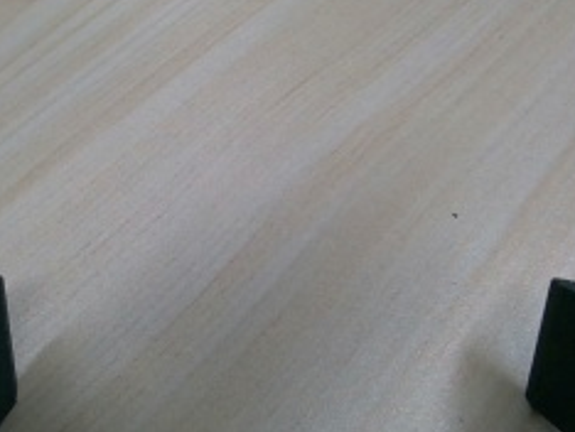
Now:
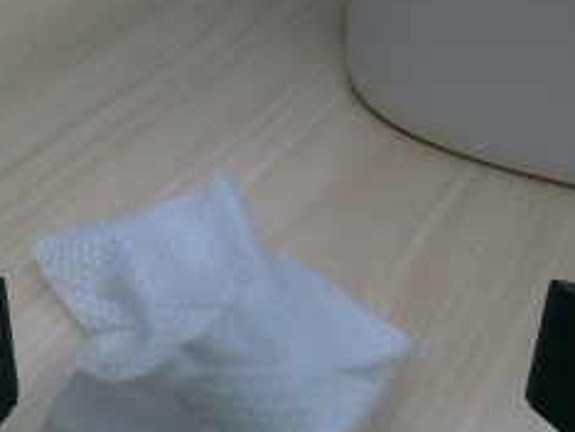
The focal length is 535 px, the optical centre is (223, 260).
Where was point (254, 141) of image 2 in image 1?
out of view
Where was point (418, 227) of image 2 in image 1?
out of view
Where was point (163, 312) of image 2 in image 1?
out of view
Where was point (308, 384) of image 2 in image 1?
out of view
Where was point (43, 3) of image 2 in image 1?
out of view
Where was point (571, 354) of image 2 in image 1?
on the gripper
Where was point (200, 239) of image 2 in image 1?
out of view
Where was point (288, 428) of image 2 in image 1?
out of view
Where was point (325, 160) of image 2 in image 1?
out of view
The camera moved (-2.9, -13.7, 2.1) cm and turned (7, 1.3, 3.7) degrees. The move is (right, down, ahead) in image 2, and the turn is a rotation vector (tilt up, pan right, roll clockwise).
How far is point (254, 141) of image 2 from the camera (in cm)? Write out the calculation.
Match in image 1: out of view, so can't triangulate
Depth by eye ≈ 22.1 cm
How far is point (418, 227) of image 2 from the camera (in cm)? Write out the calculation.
Match in image 1: out of view, so can't triangulate
Depth by eye ≈ 19.6 cm
